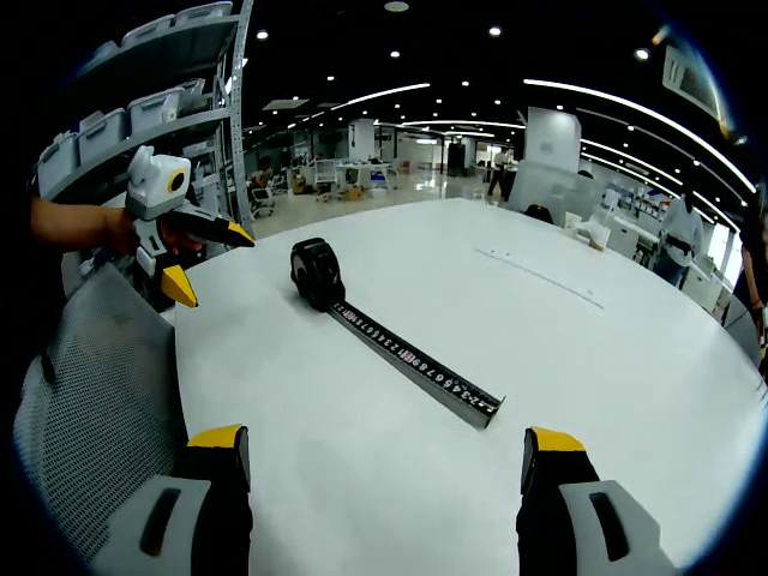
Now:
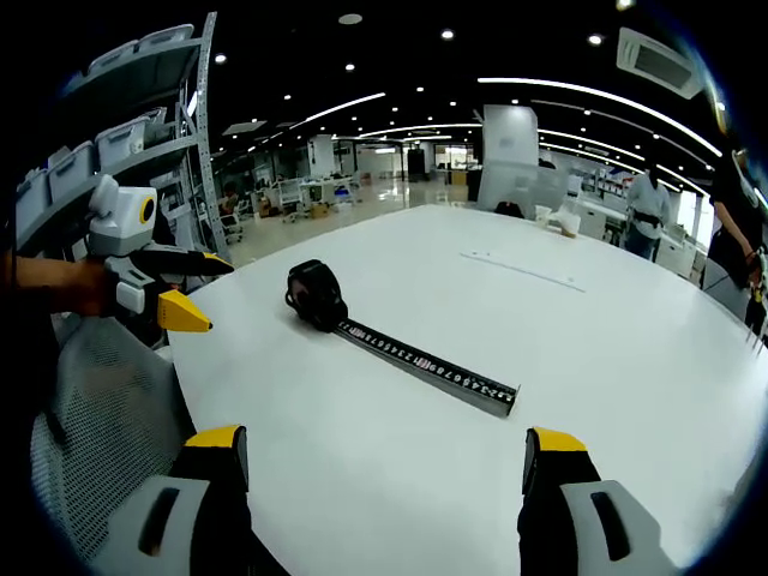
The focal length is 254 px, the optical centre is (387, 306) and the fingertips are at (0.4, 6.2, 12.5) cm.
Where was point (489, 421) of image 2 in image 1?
[463, 430]
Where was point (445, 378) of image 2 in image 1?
[427, 376]
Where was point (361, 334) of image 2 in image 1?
[353, 317]
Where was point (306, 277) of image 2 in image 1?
[306, 254]
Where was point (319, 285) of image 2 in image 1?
[317, 263]
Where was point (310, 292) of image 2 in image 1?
[307, 269]
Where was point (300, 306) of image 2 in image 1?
[299, 282]
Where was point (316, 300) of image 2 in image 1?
[313, 278]
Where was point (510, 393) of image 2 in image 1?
[493, 404]
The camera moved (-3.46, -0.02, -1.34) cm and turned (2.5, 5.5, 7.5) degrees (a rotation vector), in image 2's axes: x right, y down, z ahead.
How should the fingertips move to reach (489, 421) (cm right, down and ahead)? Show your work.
Same point in image 1: (463, 430)
Lens distortion: too large to triangulate
Depth by eye ≈ 20.2 cm
Right of the camera ≈ 9.2 cm
Down from the camera ≈ 10.5 cm
From the fingertips = (right, down, depth) − fingertips = (9.2, 10.5, 20.2) − (0.4, 6.2, 12.5) = (8.8, 4.3, 7.7) cm
If I closed now, would that point be between the fingertips? no
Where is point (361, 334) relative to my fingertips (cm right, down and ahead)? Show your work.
Same point in image 1: (353, 317)
Lens distortion: small
Without the rotation = (353, 317) rotated by (-2.5, -5.5, -7.5) degrees = (330, 334)
Shift in x = 330 − 361 = -31 px
Pixels from centre = 330 − 387 = -57 px
Depth = (focal length × move right − pixels from centre × move ahead) / shift = (254 × (-3.46) − (-57) × (-1.34)) / (-31) = (-878.84 − 76.38) / (-31) = -955.22 / (-31) = 30.8 cm
Right of the camera = (x − centre x) × depth / focal length = (361 − 387) × 30.8 / 254 = -3.2 cm
Down from the camera = (y − centre y) × depth / focal length = (334 − 306) × 30.8 / 254 = 3.4 cm
From the fingertips = (right, down, depth) − fingertips = (-3.2, 3.4, 30.8) − (0.4, 6.2, 12.5) = (-3.6, -2.8, 18.3) cm
If I closed now, would that point be between the fingertips? no
